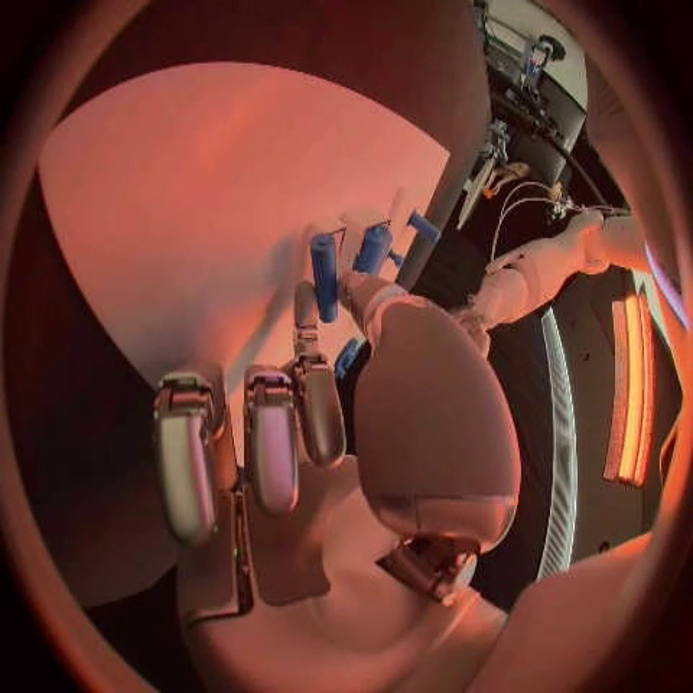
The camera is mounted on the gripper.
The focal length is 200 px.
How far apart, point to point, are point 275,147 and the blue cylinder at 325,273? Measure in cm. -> 7.2
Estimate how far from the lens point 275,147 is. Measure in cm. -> 6.5
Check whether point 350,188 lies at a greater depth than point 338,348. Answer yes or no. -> No
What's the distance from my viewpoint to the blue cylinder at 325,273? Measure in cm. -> 12.8
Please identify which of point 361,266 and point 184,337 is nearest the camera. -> point 184,337
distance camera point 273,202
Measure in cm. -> 8.2
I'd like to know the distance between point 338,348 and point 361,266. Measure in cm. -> 19.1
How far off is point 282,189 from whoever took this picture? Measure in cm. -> 8.2
